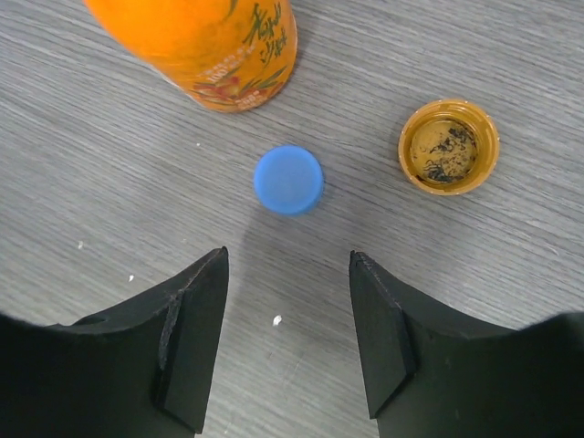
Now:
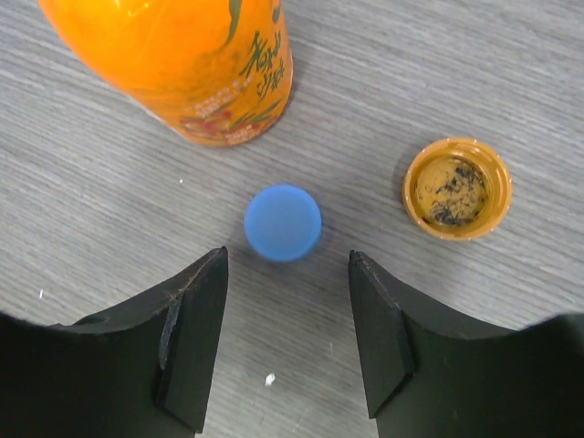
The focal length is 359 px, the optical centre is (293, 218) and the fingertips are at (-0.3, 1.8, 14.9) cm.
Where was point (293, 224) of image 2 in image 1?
[297, 182]
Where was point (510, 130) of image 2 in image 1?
[503, 92]
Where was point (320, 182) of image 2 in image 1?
[323, 143]
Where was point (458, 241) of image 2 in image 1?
[449, 196]
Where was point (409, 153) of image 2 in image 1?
[405, 115]
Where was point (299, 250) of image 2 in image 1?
[303, 205]
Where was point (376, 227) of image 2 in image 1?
[373, 185]
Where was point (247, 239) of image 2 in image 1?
[257, 196]
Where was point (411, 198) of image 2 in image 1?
[406, 157]
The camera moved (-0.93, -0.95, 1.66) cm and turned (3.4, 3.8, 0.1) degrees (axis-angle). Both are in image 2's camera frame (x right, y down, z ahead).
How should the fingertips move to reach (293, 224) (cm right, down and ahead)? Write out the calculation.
Same point in image 1: (297, 182)
Lens distortion: small
With the camera's turn undone = (297, 182) rotated by (-3.4, -3.8, -0.1) degrees = (273, 203)
Parallax in y = 203 - 224 = -21 px
Pixels from centre = 203 - 218 = -15 px
Depth = (focal length * move down - pixels from centre * move ahead) / parallax = (359 * (-0.95) - (-15) * 1.66) / (-21) = (-341.05 - (-24.9)) / (-21) = -316.15 / (-21) = 15.1 cm
Right of the camera = (x - centre x) * depth / focal length = (293 - 293) * 15.1 / 359 = 0.0 cm
Down from the camera = (y - centre y) * depth / focal length = (224 - 218) * 15.1 / 359 = 0.3 cm
Offset = (right, down, depth) - fingertips = (0.0, 0.3, 15.1) - (-0.3, 1.8, 14.9) = (0.3, -1.5, 0.2) cm
Would closing now pinch that exact spot? maybe
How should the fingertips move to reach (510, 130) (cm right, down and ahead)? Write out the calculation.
Same point in image 1: (503, 92)
Lens distortion: small
With the camera's turn undone = (503, 92) rotated by (-3.4, -3.8, -0.1) degrees = (469, 119)
Parallax in x = 469 - 510 = -41 px
Pixels from centre = 469 - 293 = 176 px
Depth = (focal length * move right - pixels from centre * move ahead) / parallax = (359 * (-0.93) - 176 * 1.66) / (-41) = (-333.87 - 292.16) / (-41) = -626.03 / (-41) = 15.3 cm
Right of the camera ~ 9.4 cm
Down from the camera ~ -3.8 cm
Offset = (right, down, depth) - fingertips = (9.4, -3.8, 15.3) - (-0.3, 1.8, 14.9) = (9.7, -5.6, 0.4) cm
Would closing now pinch that exact spot? no
